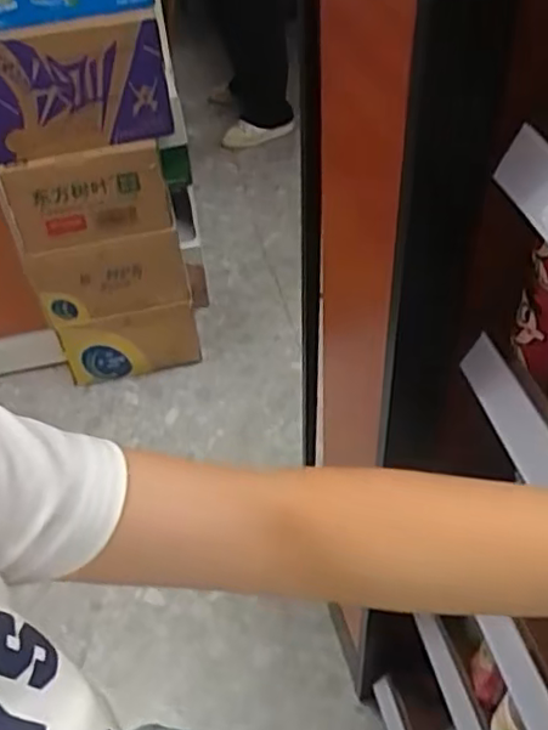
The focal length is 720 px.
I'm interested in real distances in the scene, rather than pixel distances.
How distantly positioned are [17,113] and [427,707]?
1.390 metres

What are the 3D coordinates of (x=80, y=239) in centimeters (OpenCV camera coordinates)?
(-46.3, -30.0, 169.6)

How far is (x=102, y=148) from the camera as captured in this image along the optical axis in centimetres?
155.9

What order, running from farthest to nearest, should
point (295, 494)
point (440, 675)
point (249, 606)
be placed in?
point (249, 606) → point (440, 675) → point (295, 494)

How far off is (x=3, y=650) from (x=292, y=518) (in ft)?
0.476

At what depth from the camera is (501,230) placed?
71.4 cm

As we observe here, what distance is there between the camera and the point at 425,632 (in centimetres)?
100.0

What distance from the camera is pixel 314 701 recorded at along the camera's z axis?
145.3 cm

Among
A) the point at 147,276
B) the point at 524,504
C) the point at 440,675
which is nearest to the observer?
the point at 524,504

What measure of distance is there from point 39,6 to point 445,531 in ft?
4.788

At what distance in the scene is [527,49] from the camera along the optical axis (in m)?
0.513

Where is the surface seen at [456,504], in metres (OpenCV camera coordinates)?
(0.080, 0.061, 0.325)

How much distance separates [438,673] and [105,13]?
135.2 cm

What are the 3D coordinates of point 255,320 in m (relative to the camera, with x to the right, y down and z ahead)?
(-0.057, -0.138, 2.202)

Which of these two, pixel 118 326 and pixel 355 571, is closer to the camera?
pixel 355 571

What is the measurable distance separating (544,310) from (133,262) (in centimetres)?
138.3

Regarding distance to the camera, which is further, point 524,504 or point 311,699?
point 311,699

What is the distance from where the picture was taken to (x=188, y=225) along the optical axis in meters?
2.136

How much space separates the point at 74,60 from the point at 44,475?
4.554 ft

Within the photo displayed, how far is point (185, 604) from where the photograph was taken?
1642 mm

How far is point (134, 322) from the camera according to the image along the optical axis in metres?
1.917

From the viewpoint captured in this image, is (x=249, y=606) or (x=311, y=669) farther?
(x=249, y=606)

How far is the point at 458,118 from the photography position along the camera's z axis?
0.640 metres
